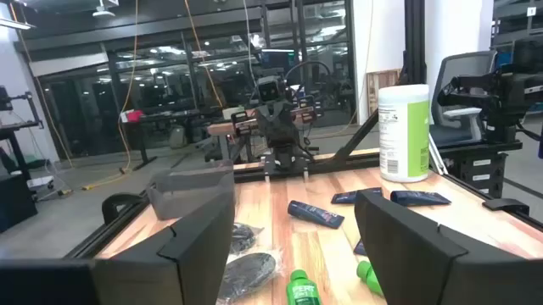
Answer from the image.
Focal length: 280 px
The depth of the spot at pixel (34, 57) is 4.22 metres.
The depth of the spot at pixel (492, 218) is 0.45 metres.
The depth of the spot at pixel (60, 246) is 2.30 metres.
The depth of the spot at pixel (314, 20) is 3.64 metres.
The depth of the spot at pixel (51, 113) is 4.43 metres.
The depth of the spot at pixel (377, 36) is 3.44 metres.
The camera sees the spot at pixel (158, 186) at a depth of 0.68 metres.
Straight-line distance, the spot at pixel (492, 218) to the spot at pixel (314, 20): 3.72 metres.
